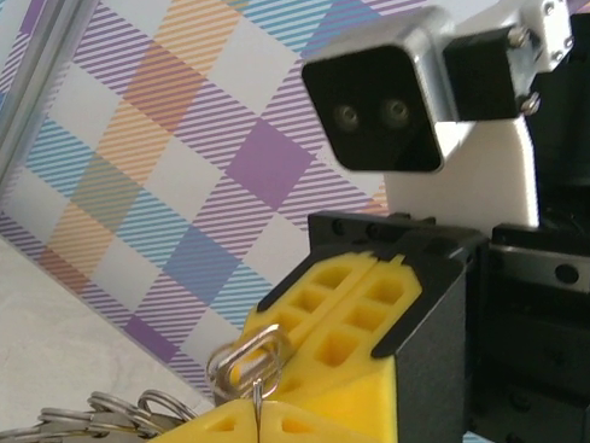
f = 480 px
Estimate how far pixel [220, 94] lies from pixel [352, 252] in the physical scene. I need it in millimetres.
513 mm
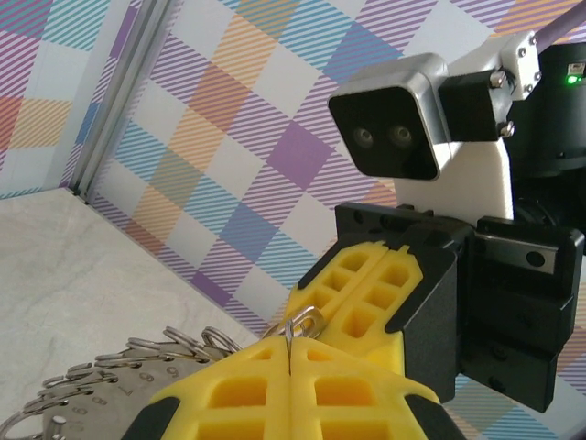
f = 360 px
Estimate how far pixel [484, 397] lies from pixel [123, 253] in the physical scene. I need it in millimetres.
695 mm
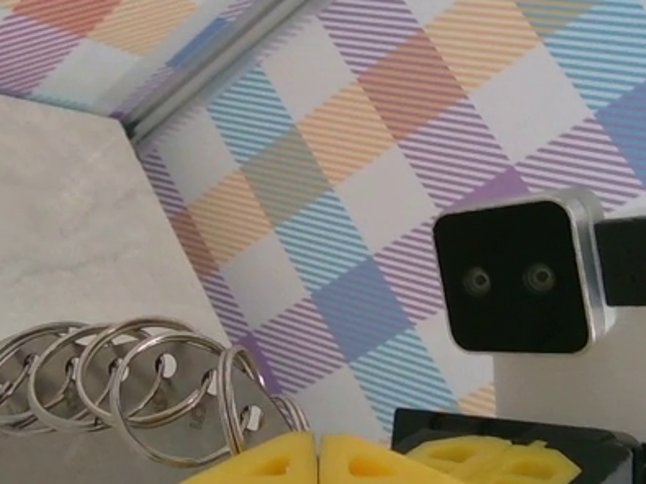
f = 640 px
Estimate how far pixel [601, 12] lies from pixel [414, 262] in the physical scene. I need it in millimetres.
306 mm
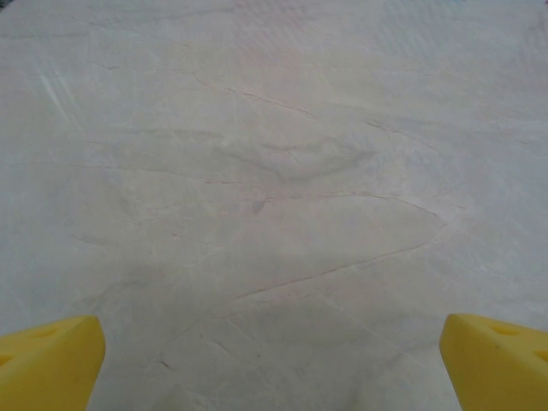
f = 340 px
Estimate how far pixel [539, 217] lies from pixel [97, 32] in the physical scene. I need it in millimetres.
363 mm
